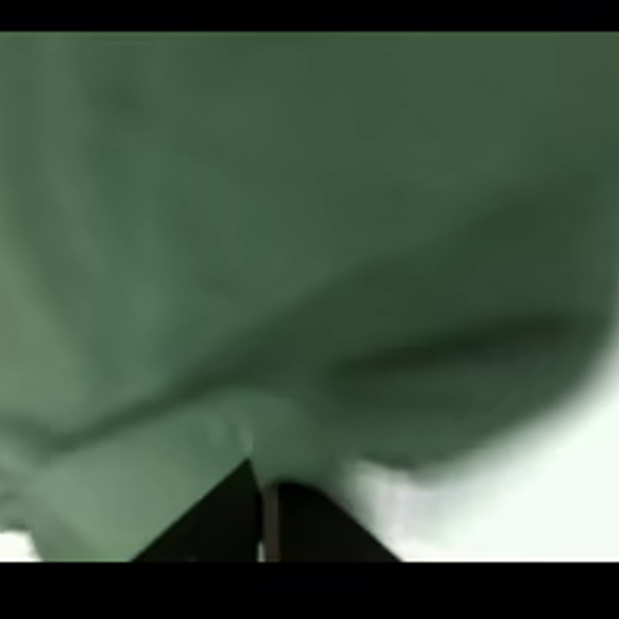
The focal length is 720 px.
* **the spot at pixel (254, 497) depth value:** 163 millimeters
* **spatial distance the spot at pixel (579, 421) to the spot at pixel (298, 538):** 71 millimeters
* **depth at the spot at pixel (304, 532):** 143 millimeters
